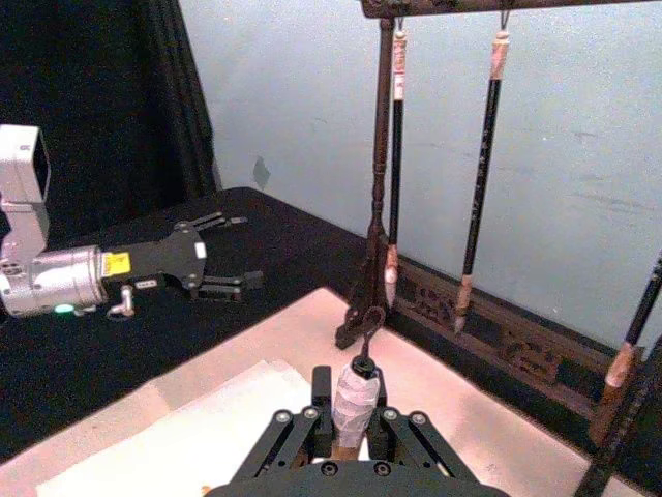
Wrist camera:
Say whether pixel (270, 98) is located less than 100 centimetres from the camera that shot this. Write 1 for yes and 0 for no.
1
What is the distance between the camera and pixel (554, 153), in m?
0.420
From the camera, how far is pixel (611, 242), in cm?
41.1
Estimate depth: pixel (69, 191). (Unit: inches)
34.6
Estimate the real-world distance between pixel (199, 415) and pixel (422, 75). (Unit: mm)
460
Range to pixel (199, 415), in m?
0.391
